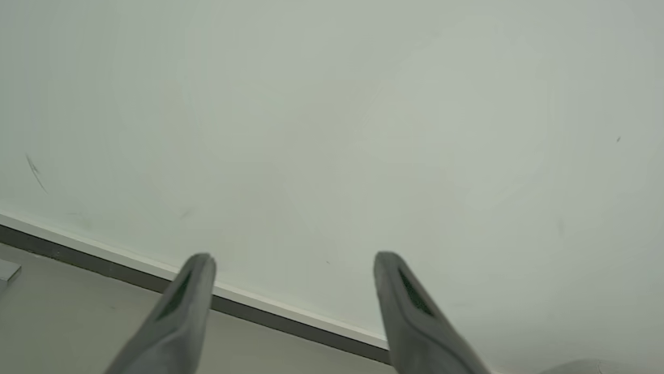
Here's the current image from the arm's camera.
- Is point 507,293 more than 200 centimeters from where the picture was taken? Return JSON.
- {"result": false}
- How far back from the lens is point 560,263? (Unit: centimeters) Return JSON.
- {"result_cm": 77.3}
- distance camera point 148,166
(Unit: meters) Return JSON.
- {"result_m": 0.626}
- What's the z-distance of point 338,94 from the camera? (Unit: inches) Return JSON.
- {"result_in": 24.1}
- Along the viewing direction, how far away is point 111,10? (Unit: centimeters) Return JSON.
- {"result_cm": 53.5}
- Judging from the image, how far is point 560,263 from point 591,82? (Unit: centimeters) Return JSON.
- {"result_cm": 33.0}
